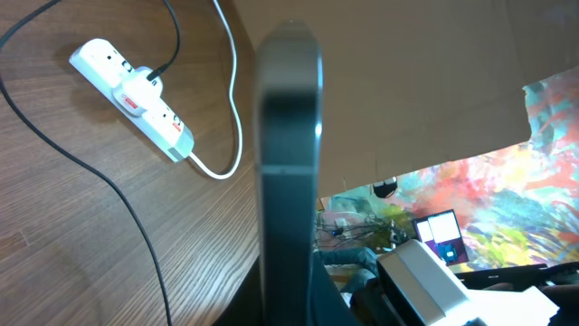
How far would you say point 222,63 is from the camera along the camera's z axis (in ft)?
2.323

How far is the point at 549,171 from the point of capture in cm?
208.3

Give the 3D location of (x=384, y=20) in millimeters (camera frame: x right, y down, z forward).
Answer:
(247, -376, 764)

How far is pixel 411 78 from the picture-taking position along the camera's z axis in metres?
0.805

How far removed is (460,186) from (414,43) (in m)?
1.840

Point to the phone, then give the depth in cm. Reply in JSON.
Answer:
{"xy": [289, 136], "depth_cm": 4.9}

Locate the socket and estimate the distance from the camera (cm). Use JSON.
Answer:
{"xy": [108, 62], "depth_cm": 39.3}

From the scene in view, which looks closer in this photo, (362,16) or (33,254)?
(33,254)

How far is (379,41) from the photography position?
2.573 ft

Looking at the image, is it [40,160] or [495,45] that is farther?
[495,45]

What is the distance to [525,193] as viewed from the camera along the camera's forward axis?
2.174 m

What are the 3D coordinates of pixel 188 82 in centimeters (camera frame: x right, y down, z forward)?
(-20.1, -15.9, 57.6)

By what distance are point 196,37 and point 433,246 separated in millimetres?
2350

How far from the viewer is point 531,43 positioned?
28.68 inches

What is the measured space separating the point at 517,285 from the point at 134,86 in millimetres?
458

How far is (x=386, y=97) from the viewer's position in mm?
837

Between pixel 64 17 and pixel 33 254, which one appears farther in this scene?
pixel 64 17

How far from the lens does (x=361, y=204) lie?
241.7 centimetres

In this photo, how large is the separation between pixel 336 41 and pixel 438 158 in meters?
0.459
